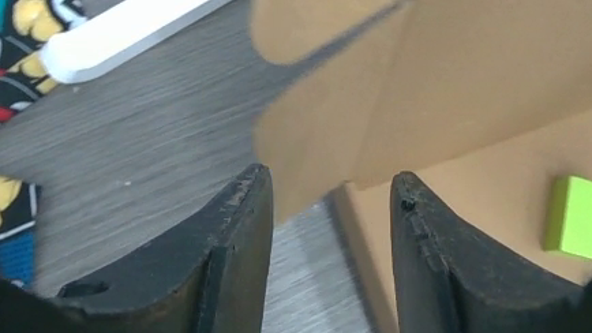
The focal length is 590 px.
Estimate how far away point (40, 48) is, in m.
0.381
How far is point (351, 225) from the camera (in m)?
0.375
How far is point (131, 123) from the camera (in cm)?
38.5
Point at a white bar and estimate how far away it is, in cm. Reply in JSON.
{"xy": [83, 52], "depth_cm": 37.0}
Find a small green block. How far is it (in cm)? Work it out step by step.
Location: (577, 193)
Edge pixels: (569, 254), (581, 177)
Size in pixels = sqrt((581 - 569)^2 + (254 - 177)^2) = 78 px
True size: about 5.0 cm
Depth = focal length * true size / size in pixels = 590 * 5.0 / 78 = 37.8 cm
